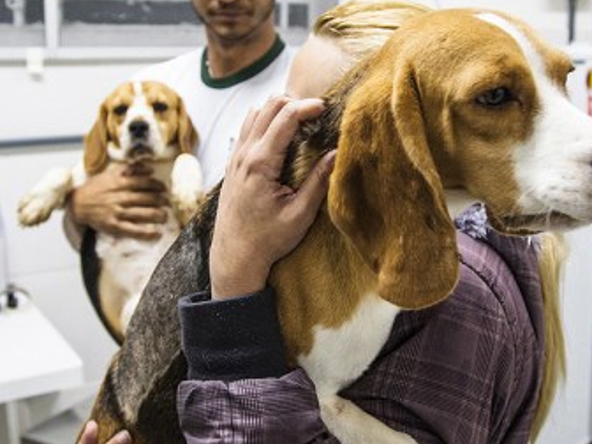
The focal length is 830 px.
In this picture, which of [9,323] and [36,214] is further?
[9,323]

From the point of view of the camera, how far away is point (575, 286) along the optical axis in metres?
3.45

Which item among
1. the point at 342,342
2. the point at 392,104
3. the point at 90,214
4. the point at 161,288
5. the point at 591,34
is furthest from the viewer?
the point at 591,34

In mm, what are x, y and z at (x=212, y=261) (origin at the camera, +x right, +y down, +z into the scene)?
(-95, 45, 942)

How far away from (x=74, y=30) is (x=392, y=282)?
2.59 m

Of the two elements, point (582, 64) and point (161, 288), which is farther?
point (582, 64)

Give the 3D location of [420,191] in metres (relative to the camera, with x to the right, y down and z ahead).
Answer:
(0.11, -0.03, 0.77)

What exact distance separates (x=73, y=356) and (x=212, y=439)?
4.76 feet

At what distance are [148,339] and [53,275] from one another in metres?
2.00

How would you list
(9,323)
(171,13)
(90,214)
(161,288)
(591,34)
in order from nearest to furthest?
(161,288)
(90,214)
(9,323)
(171,13)
(591,34)

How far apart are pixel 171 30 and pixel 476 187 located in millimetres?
2693

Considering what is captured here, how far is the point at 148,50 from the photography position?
3.17 meters

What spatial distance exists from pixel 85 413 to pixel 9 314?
427 mm

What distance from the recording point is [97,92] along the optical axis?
3.03 meters

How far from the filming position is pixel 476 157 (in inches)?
31.5

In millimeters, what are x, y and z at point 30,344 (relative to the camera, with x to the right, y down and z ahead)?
(-756, 350, 2309)

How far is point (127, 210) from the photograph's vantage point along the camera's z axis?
1.94 m

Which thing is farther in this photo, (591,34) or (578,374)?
(591,34)

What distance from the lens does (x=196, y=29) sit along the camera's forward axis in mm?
3387

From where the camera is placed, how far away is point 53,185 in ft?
6.61

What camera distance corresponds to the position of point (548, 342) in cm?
116

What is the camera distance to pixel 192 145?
194 cm

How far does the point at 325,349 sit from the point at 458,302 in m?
0.17
